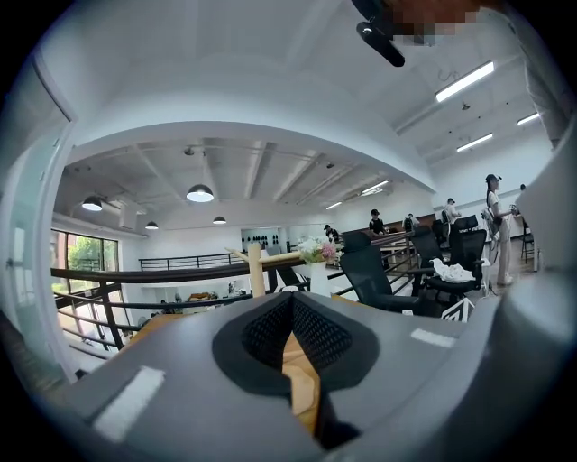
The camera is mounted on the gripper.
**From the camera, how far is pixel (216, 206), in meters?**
approx. 5.787 m

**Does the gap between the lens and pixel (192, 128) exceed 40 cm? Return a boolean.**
true

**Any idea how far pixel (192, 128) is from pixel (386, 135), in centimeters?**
approx. 308.0 cm

